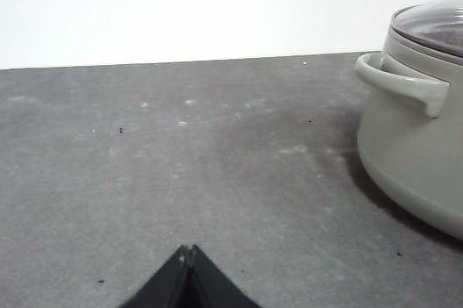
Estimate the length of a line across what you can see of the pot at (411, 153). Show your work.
Actual size ≈ 17.9 cm
Edges: (408, 7), (408, 211)
Size in pixels = 211 - 7 = 204 px
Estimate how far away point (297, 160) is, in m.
0.419
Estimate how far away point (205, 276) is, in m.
0.105
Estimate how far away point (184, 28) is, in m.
0.711
